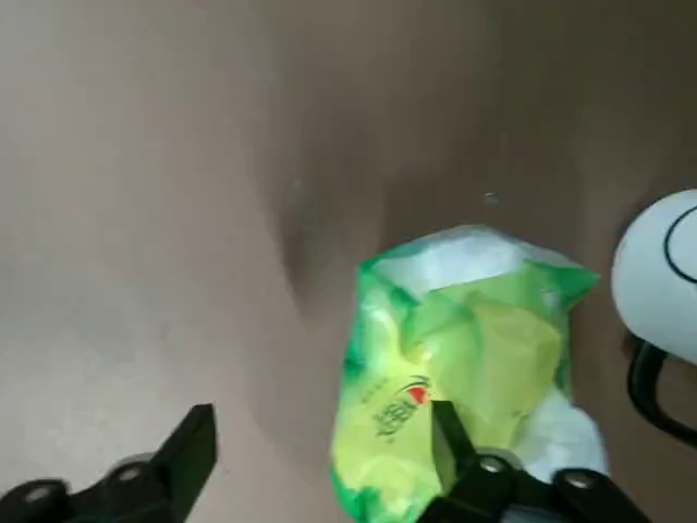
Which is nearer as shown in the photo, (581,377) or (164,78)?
(164,78)

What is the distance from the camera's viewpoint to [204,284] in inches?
7.76

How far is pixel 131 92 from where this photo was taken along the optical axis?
0.179 metres

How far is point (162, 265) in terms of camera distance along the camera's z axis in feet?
0.634

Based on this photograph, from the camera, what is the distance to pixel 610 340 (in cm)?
22.9

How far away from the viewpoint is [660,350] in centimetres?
21.4

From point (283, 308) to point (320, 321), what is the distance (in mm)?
19

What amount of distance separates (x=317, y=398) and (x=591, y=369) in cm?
15.1

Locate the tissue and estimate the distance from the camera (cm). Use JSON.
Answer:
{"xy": [463, 366], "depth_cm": 14.0}

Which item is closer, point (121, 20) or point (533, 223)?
point (121, 20)

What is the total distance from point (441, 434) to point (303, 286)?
0.103 metres

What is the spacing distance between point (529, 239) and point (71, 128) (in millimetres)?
218

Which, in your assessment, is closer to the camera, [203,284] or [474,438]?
[474,438]

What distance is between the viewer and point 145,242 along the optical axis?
0.625 ft

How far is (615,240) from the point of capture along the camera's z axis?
21.9cm

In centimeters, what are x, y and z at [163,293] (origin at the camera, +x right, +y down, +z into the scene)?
(-8.7, 1.4, 19.6)

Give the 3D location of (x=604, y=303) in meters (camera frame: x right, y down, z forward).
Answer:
(0.137, 0.021, 0.224)

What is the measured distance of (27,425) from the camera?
198 mm
